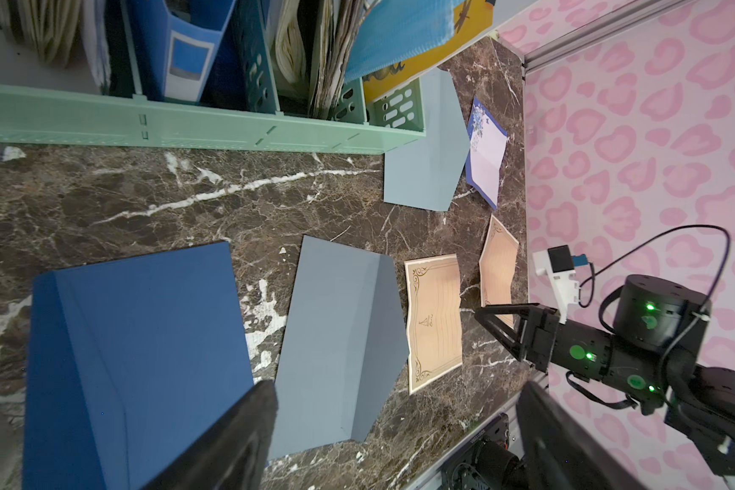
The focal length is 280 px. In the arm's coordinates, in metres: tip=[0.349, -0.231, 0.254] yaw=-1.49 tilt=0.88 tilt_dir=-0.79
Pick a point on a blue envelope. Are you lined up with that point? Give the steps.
Blue envelope: pixel (140, 365)
Spot straight below the gripper: (227, 302)
Error right in the image ≈ -0.061 m
Error up in the image ≈ -0.041 m
Image right, in the arm's axes = (cos(yaw), sin(yaw)) = (cos(-1.49), sin(-1.49)) = (0.081, -0.997)
Image up, in the arm's axes = (-sin(yaw), cos(yaw)) = (0.997, 0.081)
Move = error right × image right + error up × image up = -0.061 × (0.081, -0.997) + (-0.041) × (0.997, 0.081) = (-0.046, 0.057) m
Goal = tip + move = (0.349, -0.231) + (-0.046, 0.057) = (0.303, -0.174) m
Length of the move = √((-0.046)² + 0.057²) = 0.073 m
Lined up (within 0.02 m)? 0.073 ≥ 0.02, so no
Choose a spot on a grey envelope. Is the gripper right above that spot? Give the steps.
Grey envelope: pixel (345, 351)
Spot straight below the gripper: (227, 302)
Error right in the image ≈ 0.130 m
Error up in the image ≈ -0.070 m
Image right, in the arm's axes = (cos(yaw), sin(yaw)) = (cos(-1.49), sin(-1.49)) = (0.081, -0.997)
Image up, in the arm's axes = (-sin(yaw), cos(yaw)) = (0.997, 0.081)
Move = error right × image right + error up × image up = 0.130 × (0.081, -0.997) + (-0.070) × (0.997, 0.081) = (-0.059, -0.135) m
Goal = tip + move = (0.349, -0.231) + (-0.059, -0.135) = (0.290, -0.366) m
Length of the move = √((-0.059)² + (-0.135)²) = 0.147 m
Lined up (within 0.02 m)? 0.147 ≥ 0.02, so no
